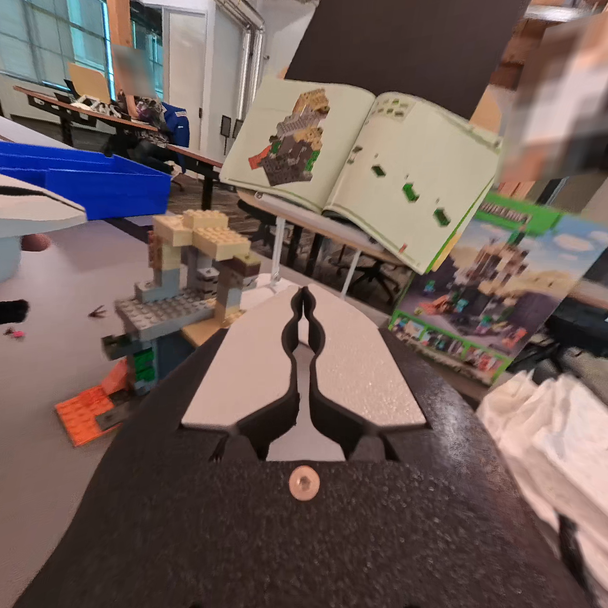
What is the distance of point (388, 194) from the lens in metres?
0.315

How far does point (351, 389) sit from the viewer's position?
0.238 ft

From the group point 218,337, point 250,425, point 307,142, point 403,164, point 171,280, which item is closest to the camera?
point 250,425

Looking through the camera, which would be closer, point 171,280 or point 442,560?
point 442,560

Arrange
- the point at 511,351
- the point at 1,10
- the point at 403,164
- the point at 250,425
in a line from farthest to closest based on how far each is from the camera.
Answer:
1. the point at 1,10
2. the point at 511,351
3. the point at 403,164
4. the point at 250,425

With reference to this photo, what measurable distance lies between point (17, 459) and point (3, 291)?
25.0 centimetres

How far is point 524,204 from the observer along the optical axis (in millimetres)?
343

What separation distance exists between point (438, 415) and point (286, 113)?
463 mm

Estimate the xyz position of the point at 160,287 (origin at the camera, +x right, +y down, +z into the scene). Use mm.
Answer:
(-126, -15, 224)

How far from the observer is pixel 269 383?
0.074m

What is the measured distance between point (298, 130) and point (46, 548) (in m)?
0.484

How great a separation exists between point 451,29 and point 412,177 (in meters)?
0.213

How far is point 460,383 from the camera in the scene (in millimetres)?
412

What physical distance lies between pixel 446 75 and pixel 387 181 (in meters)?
0.168

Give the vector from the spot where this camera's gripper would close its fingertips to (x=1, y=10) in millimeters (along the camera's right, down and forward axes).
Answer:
(-4873, -4712, 3960)

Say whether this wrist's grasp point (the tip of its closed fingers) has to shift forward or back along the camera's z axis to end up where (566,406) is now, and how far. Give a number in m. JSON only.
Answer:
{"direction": "forward", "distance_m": 0.185}

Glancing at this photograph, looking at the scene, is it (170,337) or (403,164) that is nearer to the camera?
(170,337)

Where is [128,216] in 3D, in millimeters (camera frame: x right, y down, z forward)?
(-436, -219, 635)

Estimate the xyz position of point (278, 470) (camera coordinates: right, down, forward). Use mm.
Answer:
(-5, 33, 51)

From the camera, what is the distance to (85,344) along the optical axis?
0.938 feet

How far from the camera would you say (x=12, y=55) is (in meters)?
4.352

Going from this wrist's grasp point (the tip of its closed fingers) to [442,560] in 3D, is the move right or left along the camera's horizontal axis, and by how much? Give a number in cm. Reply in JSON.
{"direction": "right", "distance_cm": 2.2}

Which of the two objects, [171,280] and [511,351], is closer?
[171,280]

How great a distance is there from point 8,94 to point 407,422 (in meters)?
8.137

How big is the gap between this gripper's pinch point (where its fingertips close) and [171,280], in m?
0.147

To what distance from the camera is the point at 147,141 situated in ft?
10.583

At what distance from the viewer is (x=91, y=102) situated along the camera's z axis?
252.3 cm
